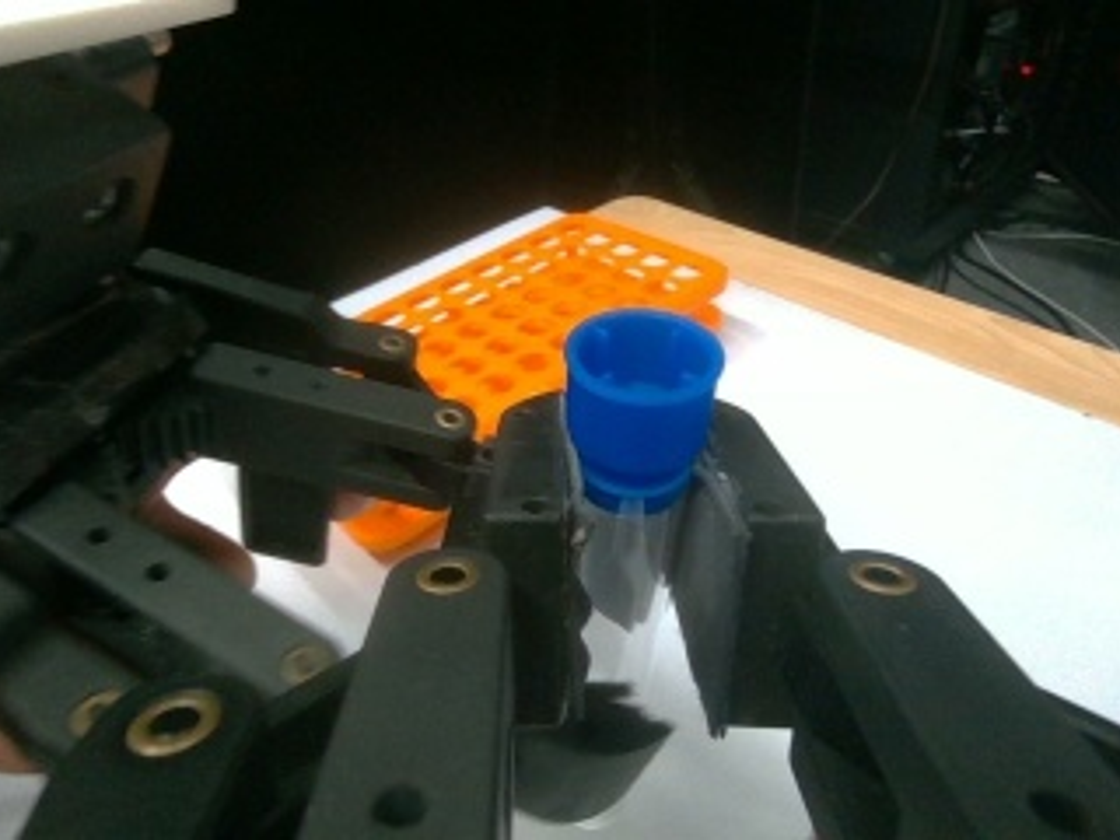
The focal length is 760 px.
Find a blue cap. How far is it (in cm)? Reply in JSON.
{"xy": [645, 358], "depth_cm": 8.5}
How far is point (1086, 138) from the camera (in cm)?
163.2
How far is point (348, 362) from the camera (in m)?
0.158
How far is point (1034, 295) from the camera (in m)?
1.563
